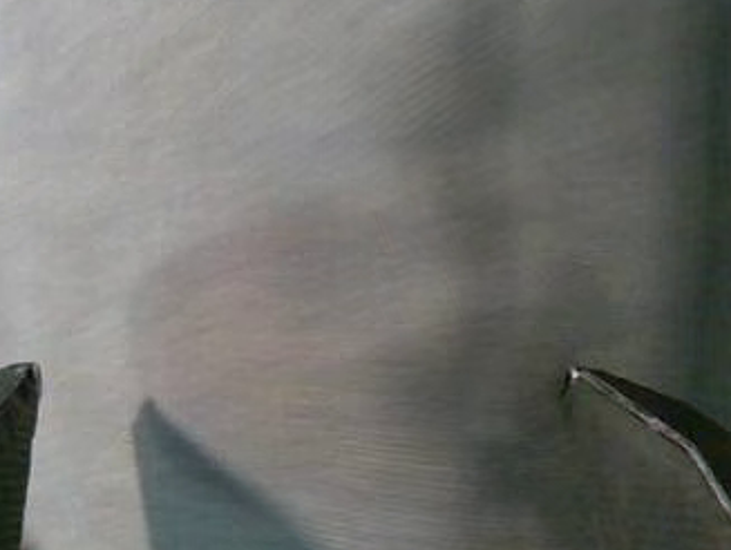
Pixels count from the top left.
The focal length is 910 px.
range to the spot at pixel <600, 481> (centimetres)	10
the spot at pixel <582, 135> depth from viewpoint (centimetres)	11
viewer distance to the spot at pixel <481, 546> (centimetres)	10
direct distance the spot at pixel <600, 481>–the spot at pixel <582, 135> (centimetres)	4
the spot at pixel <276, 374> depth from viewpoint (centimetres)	11
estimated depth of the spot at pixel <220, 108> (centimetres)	12
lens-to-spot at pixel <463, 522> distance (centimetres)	10
